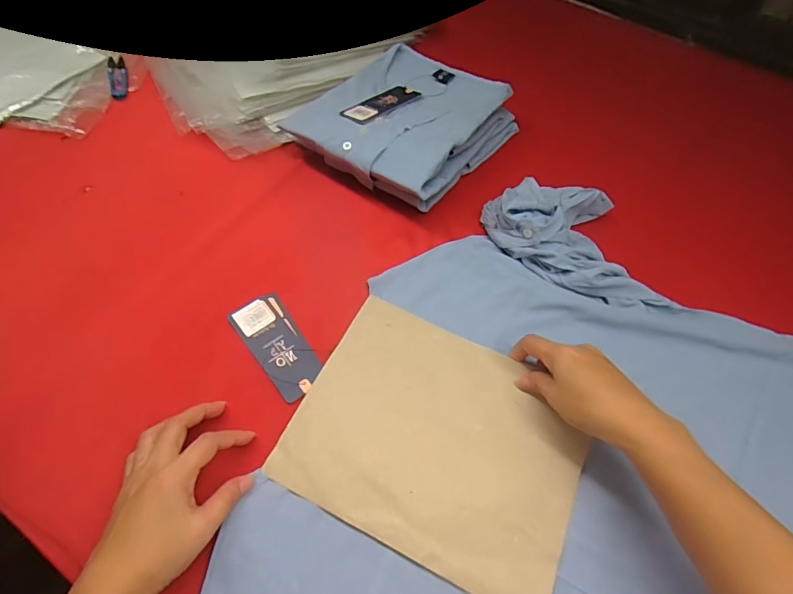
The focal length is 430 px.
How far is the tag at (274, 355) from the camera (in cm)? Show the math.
Endpoints: (244, 305), (305, 393)
True size ~ 10.9 cm
Apparent size = sqrt((305 - 244)**2 + (393 - 305)**2) = 107 px
Depth = focal length * true size / apparent size = 430 * 10.9 / 107 = 43.8 cm
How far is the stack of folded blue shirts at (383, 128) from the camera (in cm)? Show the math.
Endpoints: (279, 125), (516, 131)
True size ~ 32.8 cm
Apparent size = sqrt((516 - 279)**2 + (131 - 125)**2) = 237 px
Depth = focal length * true size / apparent size = 430 * 32.8 / 237 = 59.5 cm
